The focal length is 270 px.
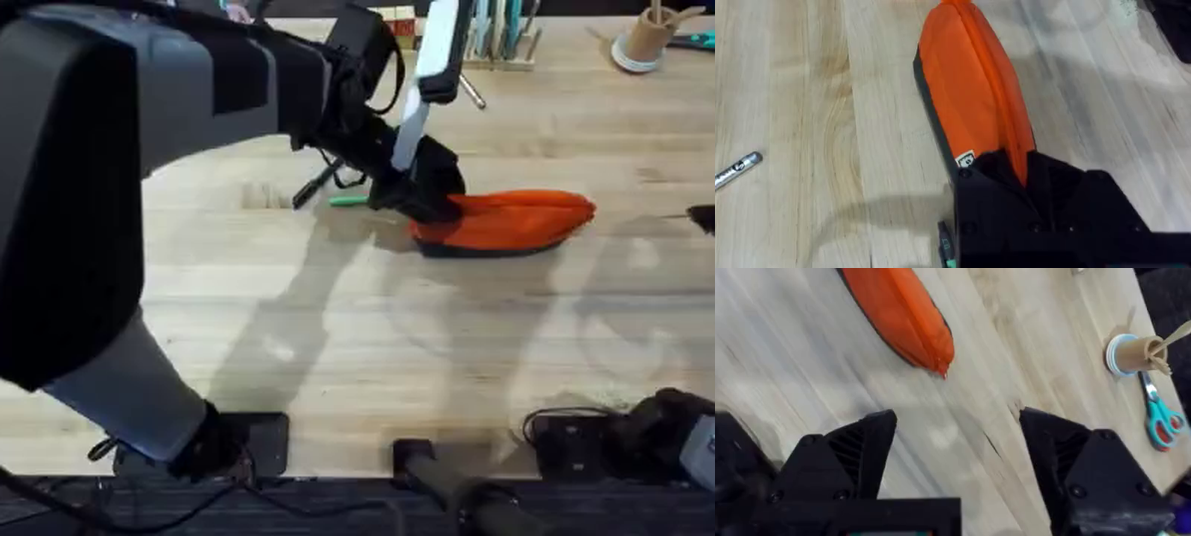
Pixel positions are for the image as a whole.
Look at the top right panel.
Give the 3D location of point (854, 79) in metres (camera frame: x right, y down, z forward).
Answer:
(-0.110, -0.065, 0.310)

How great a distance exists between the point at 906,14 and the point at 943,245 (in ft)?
0.91

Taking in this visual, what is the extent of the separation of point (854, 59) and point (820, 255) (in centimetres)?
21.3

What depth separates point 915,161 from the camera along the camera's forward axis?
0.28 meters

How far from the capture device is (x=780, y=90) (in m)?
0.31

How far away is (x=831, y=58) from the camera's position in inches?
12.61

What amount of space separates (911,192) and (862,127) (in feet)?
0.29

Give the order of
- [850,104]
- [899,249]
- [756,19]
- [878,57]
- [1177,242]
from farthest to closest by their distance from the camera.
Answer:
[756,19]
[878,57]
[850,104]
[899,249]
[1177,242]

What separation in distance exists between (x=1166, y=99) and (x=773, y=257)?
431 millimetres

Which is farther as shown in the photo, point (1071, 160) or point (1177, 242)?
point (1071, 160)

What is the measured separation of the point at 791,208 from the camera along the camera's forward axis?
261 millimetres

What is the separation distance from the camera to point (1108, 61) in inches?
12.53

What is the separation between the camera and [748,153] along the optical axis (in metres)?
0.28

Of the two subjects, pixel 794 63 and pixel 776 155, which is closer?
pixel 776 155

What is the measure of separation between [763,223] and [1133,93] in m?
0.41

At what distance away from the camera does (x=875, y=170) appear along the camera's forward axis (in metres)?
0.27

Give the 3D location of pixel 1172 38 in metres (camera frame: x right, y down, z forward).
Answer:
(0.265, -0.118, 0.325)

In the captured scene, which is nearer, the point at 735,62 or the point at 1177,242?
the point at 1177,242

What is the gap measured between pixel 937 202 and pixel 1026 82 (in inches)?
6.53

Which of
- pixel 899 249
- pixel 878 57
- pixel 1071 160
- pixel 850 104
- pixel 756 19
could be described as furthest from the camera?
pixel 756 19

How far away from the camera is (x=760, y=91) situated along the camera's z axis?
1.003ft

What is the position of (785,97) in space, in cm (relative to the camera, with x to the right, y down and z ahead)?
(-18.4, -4.3, 30.3)

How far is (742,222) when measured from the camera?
0.26 meters
